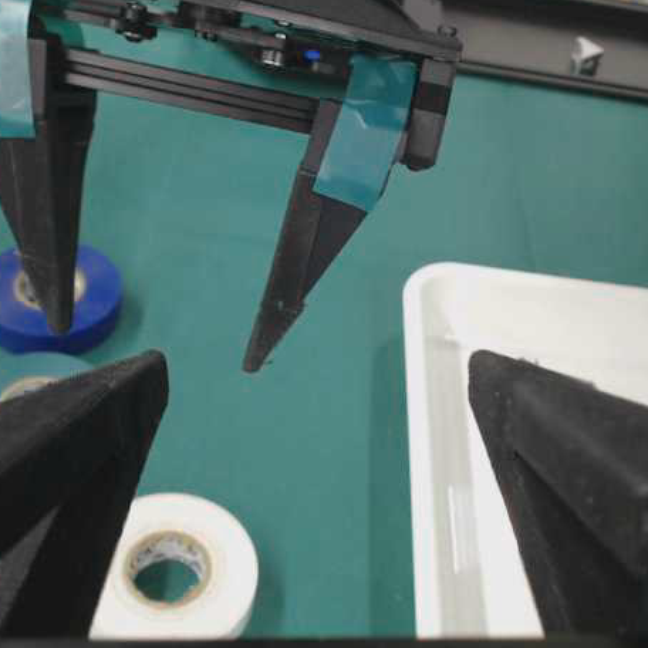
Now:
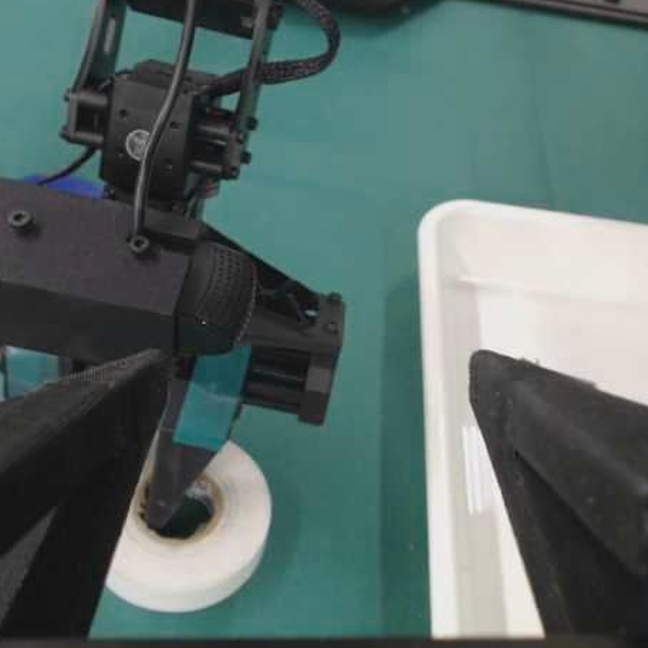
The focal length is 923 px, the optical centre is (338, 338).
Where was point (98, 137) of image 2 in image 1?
moved
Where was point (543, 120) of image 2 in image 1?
[523, 186]
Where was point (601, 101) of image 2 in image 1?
[579, 168]
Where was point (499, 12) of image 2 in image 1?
[480, 84]
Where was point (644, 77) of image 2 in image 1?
[620, 145]
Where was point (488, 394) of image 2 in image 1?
on the gripper
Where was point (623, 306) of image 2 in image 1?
[602, 364]
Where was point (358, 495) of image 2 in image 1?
[347, 548]
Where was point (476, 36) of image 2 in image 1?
[459, 107]
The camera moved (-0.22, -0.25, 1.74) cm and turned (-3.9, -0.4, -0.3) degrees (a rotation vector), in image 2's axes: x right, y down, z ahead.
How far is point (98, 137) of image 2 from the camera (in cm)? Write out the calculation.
Match in image 1: it moved, so can't triangulate
Depth ≈ 26.4 cm
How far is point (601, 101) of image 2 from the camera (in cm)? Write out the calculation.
Match in image 1: (579, 168)
Lens distortion: small
Corrected for the turn = (579, 168) rotated by (3.9, 0.4, 0.3) degrees = (591, 103)
Parallax in x = 591 - 601 = -10 px
Pixels from centre = 591 - 338 = 253 px
Depth = (focal length · move right - pixels from centre · move ahead) / parallax = (923 · (-0.22) - 253 · 1.74) / (-10) = (-203.06 - 440.22) / (-10) = -643.28 / (-10) = 64.3 cm
